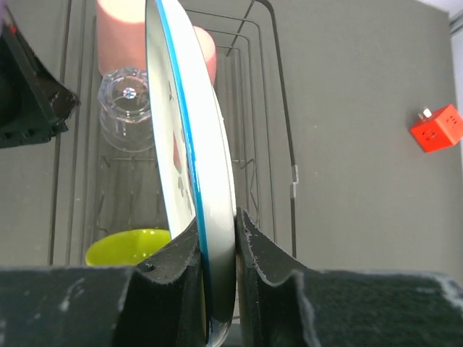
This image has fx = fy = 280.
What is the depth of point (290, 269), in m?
0.07
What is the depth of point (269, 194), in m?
0.45
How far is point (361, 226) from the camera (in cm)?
48.7
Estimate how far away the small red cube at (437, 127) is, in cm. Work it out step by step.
Real size ≈ 6.7 cm
Edges: (430, 114), (448, 146)
Size in the image = √((448 - 430)² + (146 - 114)²) = 37 px
Depth = focal length · real size / size in the image = 280 · 6.7 / 37 = 50.7 cm
